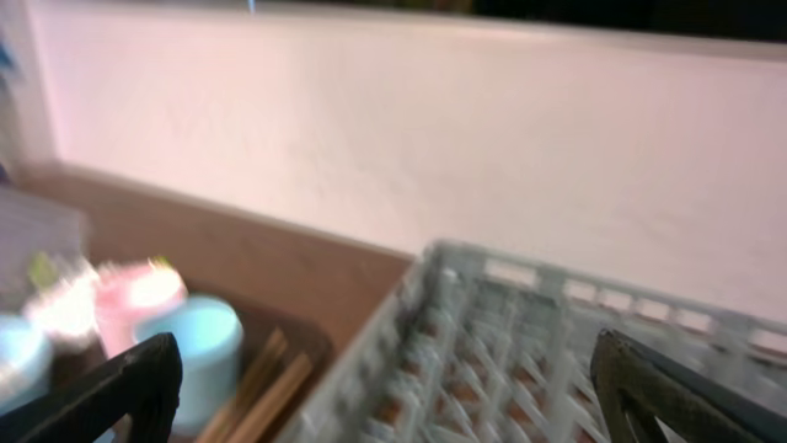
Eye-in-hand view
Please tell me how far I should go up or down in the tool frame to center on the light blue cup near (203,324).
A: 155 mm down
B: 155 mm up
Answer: A
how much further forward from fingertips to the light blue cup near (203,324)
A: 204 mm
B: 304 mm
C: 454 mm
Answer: A
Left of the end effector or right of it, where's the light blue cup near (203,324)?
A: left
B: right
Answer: A
